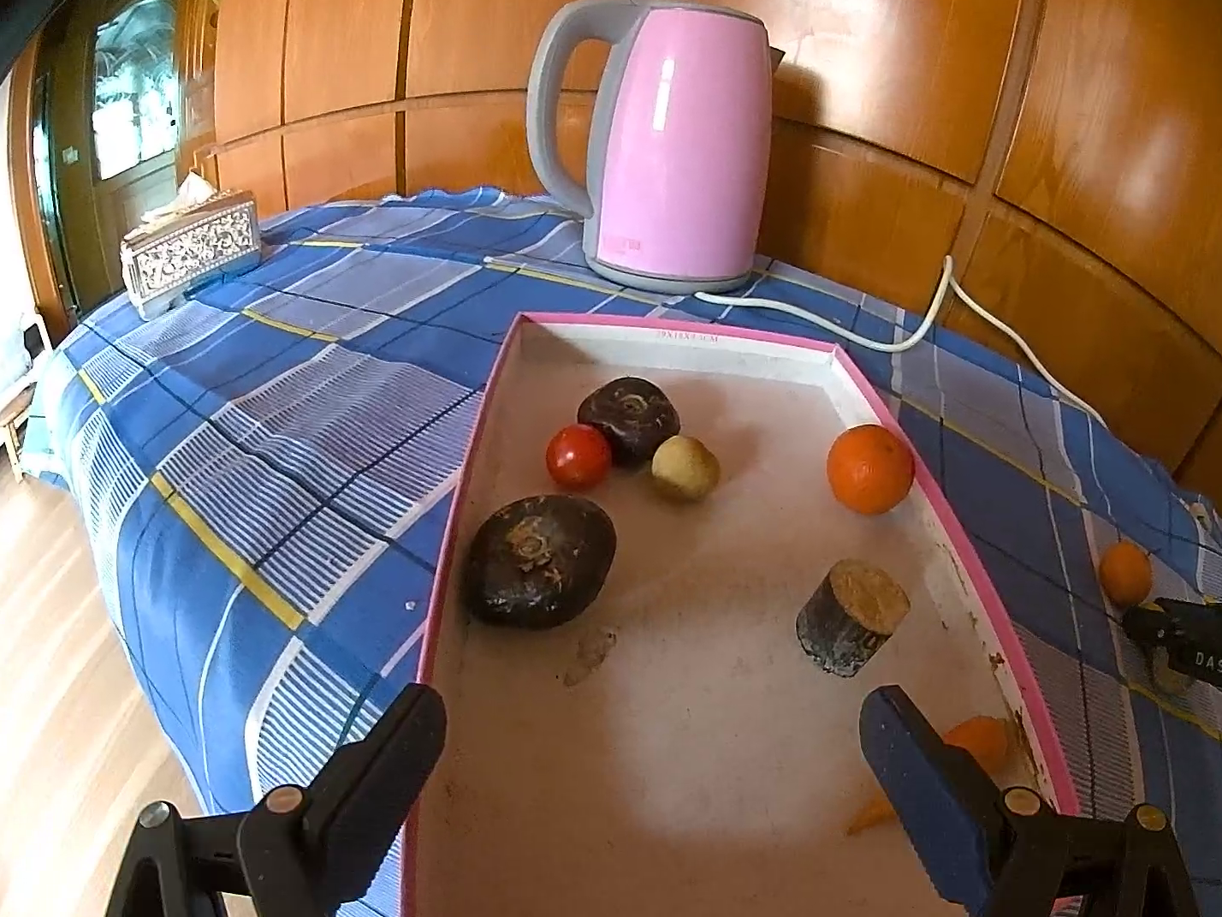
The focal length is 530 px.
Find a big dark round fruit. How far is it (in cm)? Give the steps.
Location: (538, 559)
Endpoints: (465, 562), (611, 562)
Size in pixels = 611 - 465 = 146 px
Actual size ≈ 4.5 cm
Distance = focal length * actual size / size in pixels = 530 * 4.5 / 146 = 16.3 cm
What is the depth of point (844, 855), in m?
0.126
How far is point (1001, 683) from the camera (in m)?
0.152
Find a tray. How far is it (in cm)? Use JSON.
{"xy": [634, 860], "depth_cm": 12.1}
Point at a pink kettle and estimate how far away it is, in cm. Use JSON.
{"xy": [677, 169], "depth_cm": 31.0}
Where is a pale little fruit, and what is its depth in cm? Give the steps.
Location: (686, 470)
Endpoints: (659, 446), (708, 494)
Size in pixels = sqrt((708 - 659)^2 + (494 - 446)^2) = 69 px
Actual size ≈ 2.7 cm
Distance = focal length * actual size / size in pixels = 530 * 2.7 / 69 = 20.7 cm
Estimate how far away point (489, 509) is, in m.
0.196
